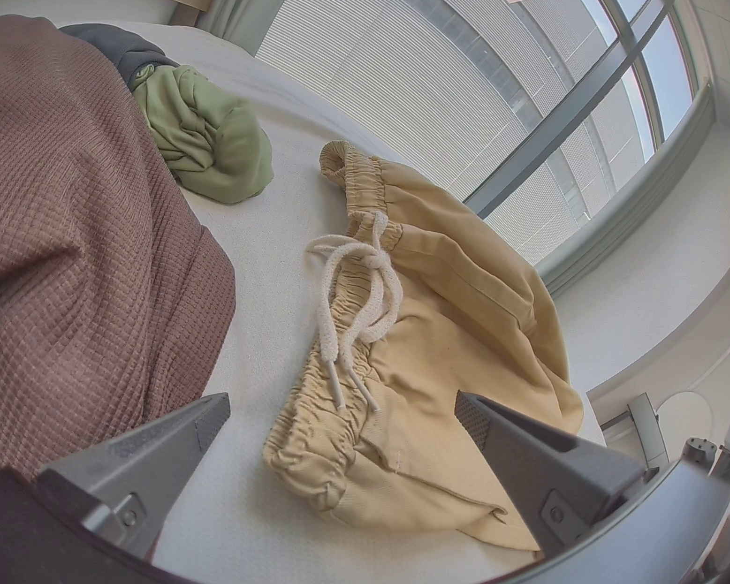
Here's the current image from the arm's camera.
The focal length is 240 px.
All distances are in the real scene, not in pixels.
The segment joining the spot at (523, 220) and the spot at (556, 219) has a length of 0.264 m.
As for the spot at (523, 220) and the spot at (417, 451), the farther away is the spot at (523, 220).
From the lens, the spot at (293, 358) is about 0.107 m away.
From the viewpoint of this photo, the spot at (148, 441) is 0.042 m away.
